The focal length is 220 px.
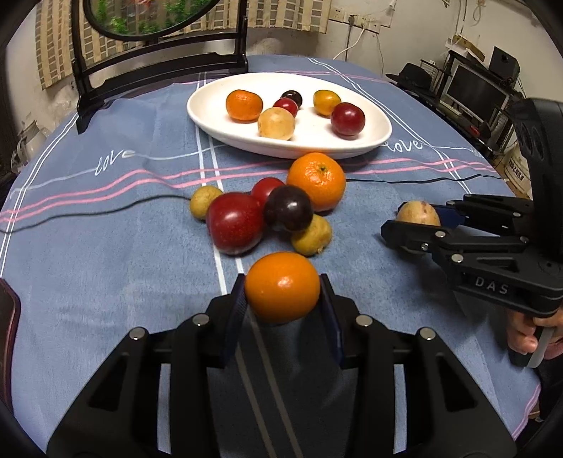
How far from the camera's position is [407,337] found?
7.0cm

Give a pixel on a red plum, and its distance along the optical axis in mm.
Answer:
[234,221], 121 mm

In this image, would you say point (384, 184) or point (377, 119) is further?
point (377, 119)

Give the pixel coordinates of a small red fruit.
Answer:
[266,187]

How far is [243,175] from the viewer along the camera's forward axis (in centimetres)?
18.3

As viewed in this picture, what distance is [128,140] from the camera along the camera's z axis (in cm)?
20.8

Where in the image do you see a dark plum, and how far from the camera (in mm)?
(288, 212), 116 mm

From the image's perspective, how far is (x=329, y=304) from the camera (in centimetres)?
9.3

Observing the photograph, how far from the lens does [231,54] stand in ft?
1.08

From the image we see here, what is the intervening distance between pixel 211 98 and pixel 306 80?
6.62 inches

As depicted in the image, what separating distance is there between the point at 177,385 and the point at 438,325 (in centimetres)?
16.3

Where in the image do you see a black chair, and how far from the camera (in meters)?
(157, 69), 0.288 meters

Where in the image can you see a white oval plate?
[371,140]

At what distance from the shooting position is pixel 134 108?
0.877 feet

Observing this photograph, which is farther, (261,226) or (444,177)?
(444,177)

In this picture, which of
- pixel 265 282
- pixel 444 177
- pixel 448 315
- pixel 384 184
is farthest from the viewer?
pixel 444 177

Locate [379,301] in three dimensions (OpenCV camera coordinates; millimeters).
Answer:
(65, 49, 131)

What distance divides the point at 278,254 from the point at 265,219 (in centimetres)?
2.7

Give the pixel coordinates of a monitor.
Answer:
(473,89)

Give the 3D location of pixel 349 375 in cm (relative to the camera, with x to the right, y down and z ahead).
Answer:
(3.9, 8.3, 9.9)

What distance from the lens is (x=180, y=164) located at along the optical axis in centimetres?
19.1

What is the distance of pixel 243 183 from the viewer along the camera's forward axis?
0.583 ft

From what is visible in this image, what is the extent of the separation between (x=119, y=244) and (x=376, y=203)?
217 mm
